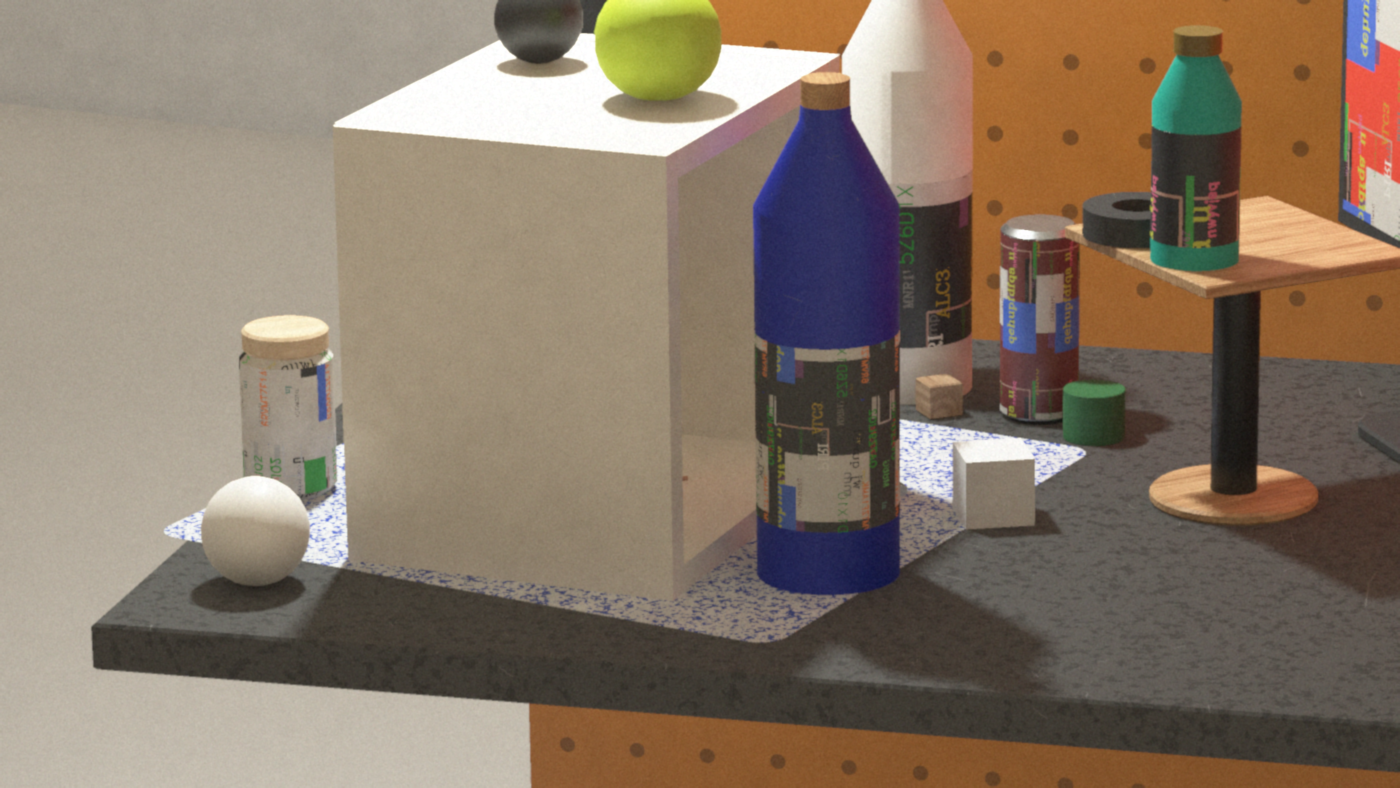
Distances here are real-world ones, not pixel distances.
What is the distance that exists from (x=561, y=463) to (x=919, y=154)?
17.74 inches

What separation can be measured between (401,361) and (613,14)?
248 millimetres

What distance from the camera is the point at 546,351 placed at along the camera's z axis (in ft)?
10.04

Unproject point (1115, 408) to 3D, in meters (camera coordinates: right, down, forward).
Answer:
(0.274, 0.010, 3.356)

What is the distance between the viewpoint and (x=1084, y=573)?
122.51 inches

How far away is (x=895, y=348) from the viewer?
120.54 inches

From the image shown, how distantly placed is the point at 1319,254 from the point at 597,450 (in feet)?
1.55

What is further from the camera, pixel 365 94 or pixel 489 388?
pixel 365 94

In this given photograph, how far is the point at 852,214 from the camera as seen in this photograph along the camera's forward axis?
9.889 feet

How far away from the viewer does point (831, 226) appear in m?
3.01

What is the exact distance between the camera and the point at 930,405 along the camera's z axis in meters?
3.42

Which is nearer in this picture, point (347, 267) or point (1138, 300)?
point (347, 267)

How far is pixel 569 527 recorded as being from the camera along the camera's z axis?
3086mm

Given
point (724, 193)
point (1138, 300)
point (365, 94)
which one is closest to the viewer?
point (724, 193)

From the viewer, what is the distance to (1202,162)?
3.11 metres

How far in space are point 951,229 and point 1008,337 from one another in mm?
89

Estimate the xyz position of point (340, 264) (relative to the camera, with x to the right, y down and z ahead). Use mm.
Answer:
(-219, -79, 3098)
